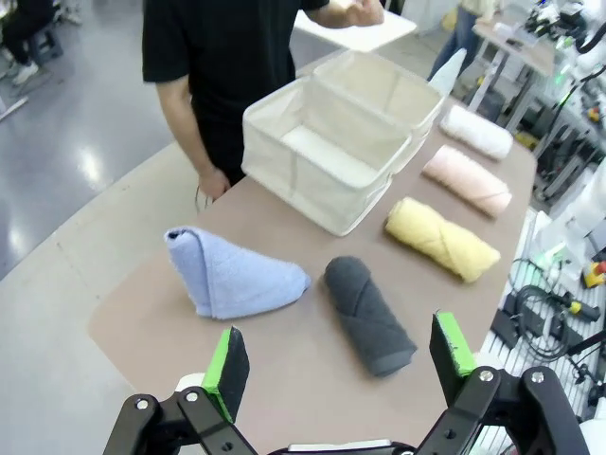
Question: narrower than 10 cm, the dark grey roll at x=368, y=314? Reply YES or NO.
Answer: YES

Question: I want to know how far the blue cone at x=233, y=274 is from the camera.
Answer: 46.4 cm

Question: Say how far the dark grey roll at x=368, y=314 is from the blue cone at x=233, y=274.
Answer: 21.6 cm

